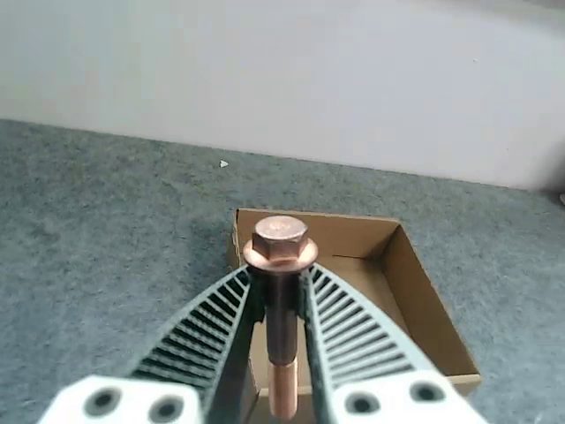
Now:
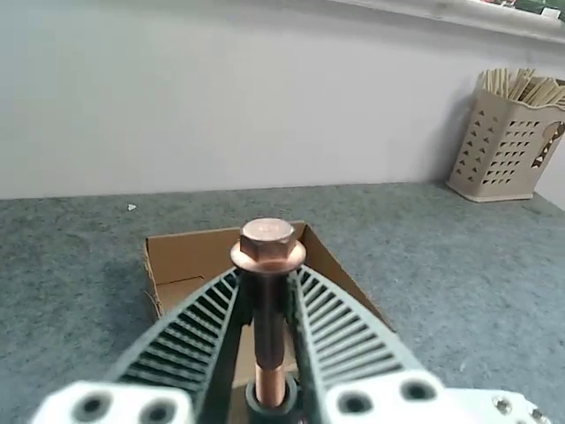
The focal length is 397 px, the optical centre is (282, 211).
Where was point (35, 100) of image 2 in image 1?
[154, 42]
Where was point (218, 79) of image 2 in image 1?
[337, 45]
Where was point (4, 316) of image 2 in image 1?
[100, 255]
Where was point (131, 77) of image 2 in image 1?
[250, 31]
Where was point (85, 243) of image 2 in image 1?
[177, 194]
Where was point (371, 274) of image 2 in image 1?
[456, 290]
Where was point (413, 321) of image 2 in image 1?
[493, 354]
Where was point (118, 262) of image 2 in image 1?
[205, 221]
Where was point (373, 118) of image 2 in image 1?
[498, 113]
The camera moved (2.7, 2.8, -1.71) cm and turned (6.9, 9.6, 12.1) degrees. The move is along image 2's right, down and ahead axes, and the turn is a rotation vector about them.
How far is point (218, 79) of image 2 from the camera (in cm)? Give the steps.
Same point in image 1: (337, 45)
Lens distortion: small
Corrected for the turn = (337, 45) rotated by (-6.9, -9.6, -12.1) degrees = (240, 98)
Parallax in x = 240 - 218 = 22 px
Pixels from centre = 240 - 282 = -42 px
Depth = (focal length × move right - pixels from centre × move ahead) / parallax = (397 × 2.7 - (-42) × (-1.71)) / 22 = (1071.9 - 71.82) / 22 = 1000.08 / 22 = 45.5 cm
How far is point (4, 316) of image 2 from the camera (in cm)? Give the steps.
Same point in image 1: (100, 255)
Lens distortion: small
Corrected for the turn = (100, 255) rotated by (-6.9, -9.6, -12.1) degrees = (27, 361)
Parallax in y = 361 - 316 = 45 px
Pixels from centre = 361 - 211 = 150 px
Depth = (focal length × move down - pixels from centre × move ahead) / parallax = (397 × 2.8 - 150 × (-1.71)) / 45 = (1111.6 - (-256.5)) / 45 = 1368.1 / 45 = 30.4 cm
